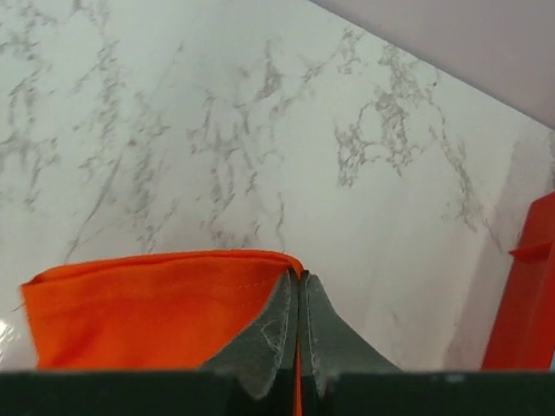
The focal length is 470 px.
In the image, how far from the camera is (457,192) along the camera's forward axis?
37.4 centimetres

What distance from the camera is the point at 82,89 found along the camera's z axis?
332mm

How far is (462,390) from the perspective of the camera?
3.2 cm

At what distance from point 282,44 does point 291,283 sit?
0.928 ft

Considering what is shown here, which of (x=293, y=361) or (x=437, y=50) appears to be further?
(x=437, y=50)

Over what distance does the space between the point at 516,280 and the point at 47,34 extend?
38.5 cm

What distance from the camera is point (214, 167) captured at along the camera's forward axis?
1.107 ft

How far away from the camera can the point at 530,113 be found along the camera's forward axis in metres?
0.408

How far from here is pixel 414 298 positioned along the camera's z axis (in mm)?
344

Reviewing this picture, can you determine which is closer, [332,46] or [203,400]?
[203,400]

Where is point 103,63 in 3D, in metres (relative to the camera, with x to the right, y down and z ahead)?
(-0.122, -0.101, 0.340)

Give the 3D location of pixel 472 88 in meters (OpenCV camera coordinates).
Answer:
(0.169, -0.104, 0.403)

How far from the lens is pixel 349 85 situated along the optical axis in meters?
0.378

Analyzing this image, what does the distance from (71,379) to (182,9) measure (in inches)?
14.61

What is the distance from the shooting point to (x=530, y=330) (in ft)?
0.923

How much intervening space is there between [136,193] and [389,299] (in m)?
0.192

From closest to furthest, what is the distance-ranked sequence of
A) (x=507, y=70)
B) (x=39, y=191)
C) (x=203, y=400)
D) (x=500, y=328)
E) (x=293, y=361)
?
(x=203, y=400) → (x=293, y=361) → (x=39, y=191) → (x=500, y=328) → (x=507, y=70)
